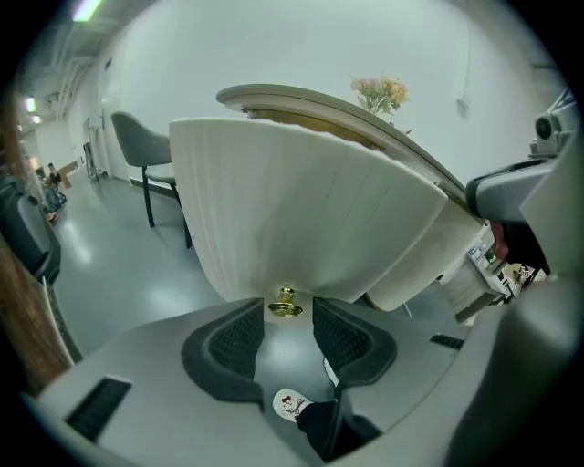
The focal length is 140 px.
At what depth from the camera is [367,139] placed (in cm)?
21.3

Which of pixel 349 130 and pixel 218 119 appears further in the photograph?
pixel 349 130

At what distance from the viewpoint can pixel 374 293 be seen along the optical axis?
697mm

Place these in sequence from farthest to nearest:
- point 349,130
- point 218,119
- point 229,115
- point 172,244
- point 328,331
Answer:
point 172,244 > point 229,115 > point 349,130 > point 328,331 > point 218,119

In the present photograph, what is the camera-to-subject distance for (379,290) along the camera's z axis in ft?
2.217

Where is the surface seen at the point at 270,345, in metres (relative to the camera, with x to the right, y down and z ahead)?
(-0.093, 0.511, 0.509)

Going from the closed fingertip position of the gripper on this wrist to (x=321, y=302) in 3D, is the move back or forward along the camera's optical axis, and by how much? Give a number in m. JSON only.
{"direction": "back", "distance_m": 0.021}

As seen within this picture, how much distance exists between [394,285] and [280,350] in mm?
643

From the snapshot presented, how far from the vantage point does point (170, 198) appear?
48.38 inches

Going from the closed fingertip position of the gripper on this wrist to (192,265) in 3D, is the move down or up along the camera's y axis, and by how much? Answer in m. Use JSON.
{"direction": "down", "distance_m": 0.166}

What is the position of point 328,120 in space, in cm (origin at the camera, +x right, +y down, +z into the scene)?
(6.1, -18.0, 18.7)

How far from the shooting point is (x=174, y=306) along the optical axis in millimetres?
530

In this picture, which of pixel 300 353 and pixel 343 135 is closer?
pixel 343 135

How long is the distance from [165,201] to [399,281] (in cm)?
208.5

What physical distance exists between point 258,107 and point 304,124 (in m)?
0.086

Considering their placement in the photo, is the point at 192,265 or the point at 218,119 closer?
the point at 218,119

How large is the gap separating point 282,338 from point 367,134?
0.766 metres

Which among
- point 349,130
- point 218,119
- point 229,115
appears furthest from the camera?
point 229,115

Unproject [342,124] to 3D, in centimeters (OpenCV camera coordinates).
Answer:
(8.4, -17.5, 18.7)

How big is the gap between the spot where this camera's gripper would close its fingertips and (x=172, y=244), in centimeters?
111.3

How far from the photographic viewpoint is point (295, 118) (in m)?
0.199

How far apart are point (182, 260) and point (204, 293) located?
0.960 ft

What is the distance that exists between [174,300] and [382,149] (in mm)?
1022

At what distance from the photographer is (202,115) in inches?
26.48

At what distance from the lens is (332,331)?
0.073 m

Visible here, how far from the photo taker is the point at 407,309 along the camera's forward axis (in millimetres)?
743

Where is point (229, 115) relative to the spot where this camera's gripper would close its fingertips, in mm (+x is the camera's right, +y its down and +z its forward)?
(-389, -764, 552)
